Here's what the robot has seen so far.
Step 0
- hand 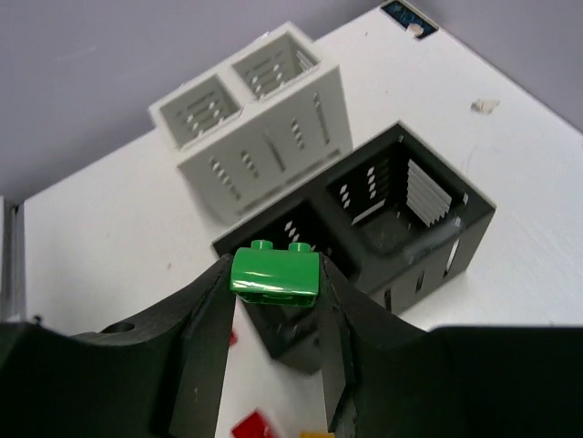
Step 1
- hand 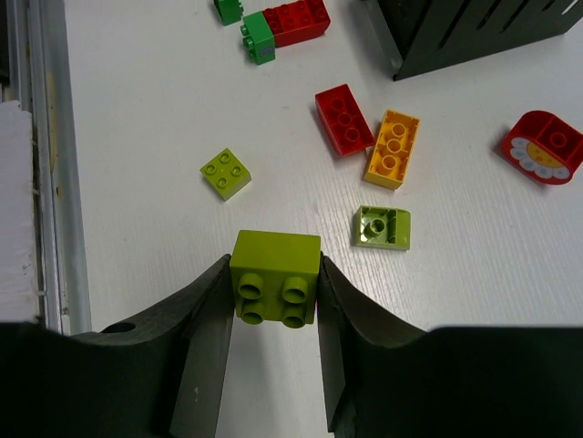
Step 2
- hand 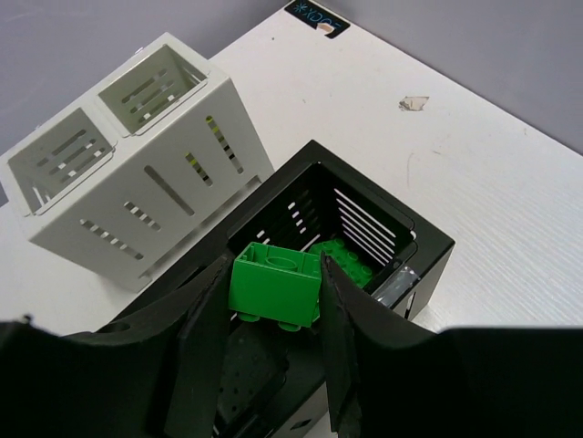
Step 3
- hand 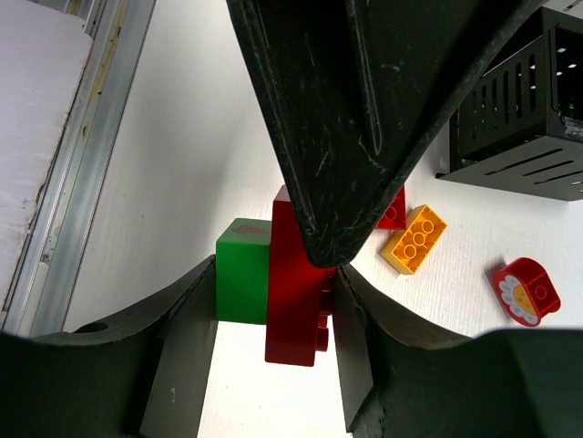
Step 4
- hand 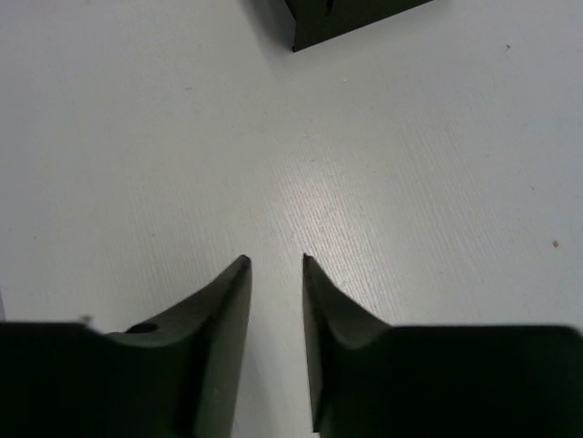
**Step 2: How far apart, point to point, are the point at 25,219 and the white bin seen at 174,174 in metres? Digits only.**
0.111

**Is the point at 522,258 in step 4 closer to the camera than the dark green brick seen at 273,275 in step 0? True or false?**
False

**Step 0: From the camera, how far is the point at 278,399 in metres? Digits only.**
0.345

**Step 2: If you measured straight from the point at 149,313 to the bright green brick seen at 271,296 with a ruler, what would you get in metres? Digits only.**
0.049

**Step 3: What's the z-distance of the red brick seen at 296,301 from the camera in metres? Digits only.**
0.129

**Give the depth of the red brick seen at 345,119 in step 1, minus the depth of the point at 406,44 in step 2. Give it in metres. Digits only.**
-0.092

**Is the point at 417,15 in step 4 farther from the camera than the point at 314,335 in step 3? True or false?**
True

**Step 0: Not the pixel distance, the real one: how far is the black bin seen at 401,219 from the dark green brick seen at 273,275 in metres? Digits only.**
0.281

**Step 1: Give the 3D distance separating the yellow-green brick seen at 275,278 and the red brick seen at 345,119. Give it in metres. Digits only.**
0.234

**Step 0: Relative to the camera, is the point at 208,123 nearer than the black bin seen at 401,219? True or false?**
False

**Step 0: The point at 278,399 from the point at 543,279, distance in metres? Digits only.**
0.278

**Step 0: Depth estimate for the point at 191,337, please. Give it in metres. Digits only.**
0.078

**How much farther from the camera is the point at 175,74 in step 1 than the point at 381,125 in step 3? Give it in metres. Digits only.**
0.263

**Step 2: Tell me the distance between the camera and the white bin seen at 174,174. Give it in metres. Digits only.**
0.298

